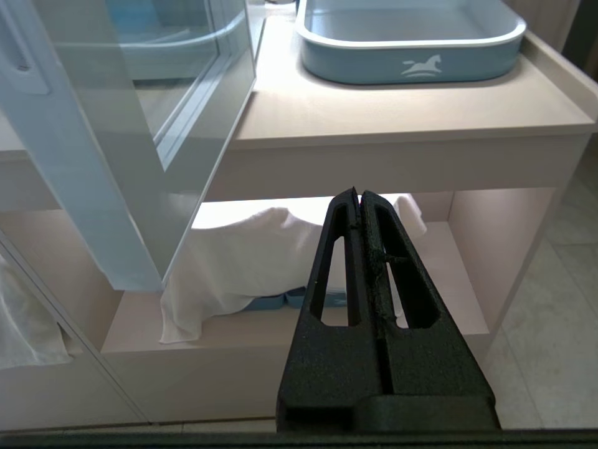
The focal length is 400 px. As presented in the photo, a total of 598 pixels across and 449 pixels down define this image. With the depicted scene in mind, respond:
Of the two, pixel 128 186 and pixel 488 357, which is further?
pixel 488 357

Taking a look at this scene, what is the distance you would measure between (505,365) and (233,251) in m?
0.922

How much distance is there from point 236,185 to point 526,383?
3.546 ft

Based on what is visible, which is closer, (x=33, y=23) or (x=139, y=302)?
(x=33, y=23)

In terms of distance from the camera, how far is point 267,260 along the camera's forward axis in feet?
2.615

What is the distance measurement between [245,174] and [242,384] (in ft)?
2.034

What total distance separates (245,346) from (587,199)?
157.2 centimetres

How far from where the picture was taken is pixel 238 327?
0.877 m

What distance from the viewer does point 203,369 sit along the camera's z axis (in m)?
0.912

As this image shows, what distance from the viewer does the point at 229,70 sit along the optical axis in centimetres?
47.5

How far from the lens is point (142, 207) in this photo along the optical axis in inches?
10.78

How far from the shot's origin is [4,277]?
82.2cm

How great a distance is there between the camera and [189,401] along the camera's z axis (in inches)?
40.36

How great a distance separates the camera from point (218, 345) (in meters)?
0.855

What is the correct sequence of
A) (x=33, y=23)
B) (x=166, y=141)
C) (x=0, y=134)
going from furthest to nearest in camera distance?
1. (x=0, y=134)
2. (x=166, y=141)
3. (x=33, y=23)

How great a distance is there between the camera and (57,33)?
194mm

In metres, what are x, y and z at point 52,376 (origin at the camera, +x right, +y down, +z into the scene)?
(-0.544, 0.336, 0.927)

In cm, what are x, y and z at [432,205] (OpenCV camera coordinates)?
(35.5, -5.0, 105.6)

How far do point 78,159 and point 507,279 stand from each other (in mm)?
718

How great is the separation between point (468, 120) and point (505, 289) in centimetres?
38.9

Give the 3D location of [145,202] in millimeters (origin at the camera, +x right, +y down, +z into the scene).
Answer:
(-102, -15, 278)

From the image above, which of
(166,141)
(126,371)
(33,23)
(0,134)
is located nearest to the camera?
(33,23)

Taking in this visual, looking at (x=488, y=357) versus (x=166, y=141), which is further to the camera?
(x=488, y=357)
